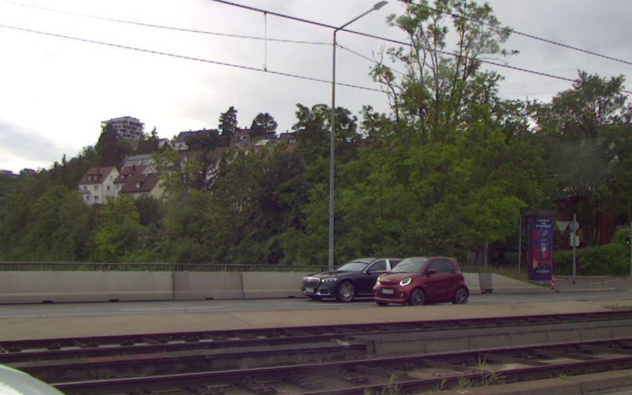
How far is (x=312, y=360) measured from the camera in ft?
27.4

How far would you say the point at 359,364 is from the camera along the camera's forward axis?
27.8 feet

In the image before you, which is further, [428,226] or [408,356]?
[428,226]

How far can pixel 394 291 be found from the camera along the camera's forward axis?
20455 millimetres

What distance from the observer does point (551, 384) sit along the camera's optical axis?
6857mm

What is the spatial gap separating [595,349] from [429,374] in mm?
4222

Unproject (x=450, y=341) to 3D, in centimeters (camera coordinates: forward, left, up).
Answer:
(1083, -223, -230)

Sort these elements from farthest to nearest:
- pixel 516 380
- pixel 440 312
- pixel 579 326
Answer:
pixel 440 312 > pixel 579 326 > pixel 516 380

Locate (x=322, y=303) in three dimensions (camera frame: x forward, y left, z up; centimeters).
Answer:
(1877, -18, -294)

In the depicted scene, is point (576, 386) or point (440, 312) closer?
point (576, 386)

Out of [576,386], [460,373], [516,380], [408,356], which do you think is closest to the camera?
[516,380]

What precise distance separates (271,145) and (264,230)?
7241mm

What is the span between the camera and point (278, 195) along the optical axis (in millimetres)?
44680

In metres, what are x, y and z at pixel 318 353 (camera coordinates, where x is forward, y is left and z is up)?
(9.57, -0.04, -2.23)

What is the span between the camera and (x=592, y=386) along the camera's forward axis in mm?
7247

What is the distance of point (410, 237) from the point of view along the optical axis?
104ft

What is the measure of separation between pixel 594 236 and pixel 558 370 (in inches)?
2452

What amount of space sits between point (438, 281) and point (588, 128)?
5146 centimetres

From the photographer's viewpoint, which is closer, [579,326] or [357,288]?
[579,326]

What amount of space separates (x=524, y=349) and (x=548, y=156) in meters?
56.7

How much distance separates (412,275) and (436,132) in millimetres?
19987

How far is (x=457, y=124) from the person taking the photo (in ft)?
112

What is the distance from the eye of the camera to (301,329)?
39.0 ft
